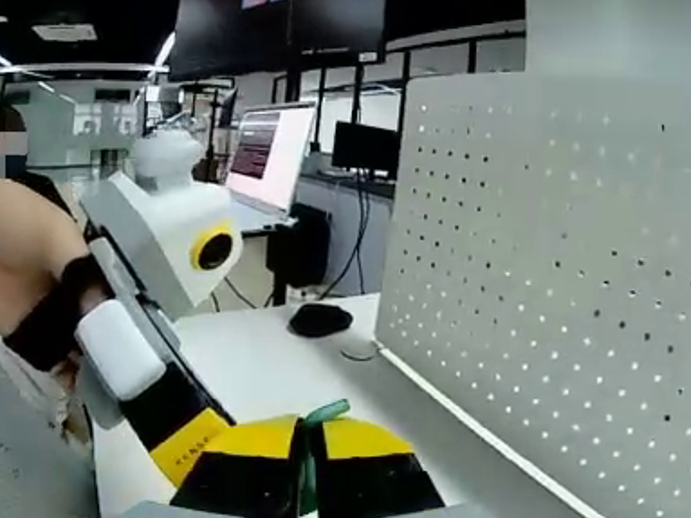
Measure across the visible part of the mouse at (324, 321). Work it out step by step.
Real size ~ 9.7 cm
Edge pixels: (291, 321), (352, 321)
Apparent size = 352 - 291 = 61 px
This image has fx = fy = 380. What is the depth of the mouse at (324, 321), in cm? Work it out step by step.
Distance = focal length * real size / apparent size = 380 * 9.7 / 61 = 60.4 cm
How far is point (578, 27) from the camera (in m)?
1.95
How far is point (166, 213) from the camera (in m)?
0.17
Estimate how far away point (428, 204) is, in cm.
43.2
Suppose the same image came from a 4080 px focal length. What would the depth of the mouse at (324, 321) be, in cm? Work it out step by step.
Distance = focal length * real size / apparent size = 4080 * 9.7 / 61 = 648.8 cm
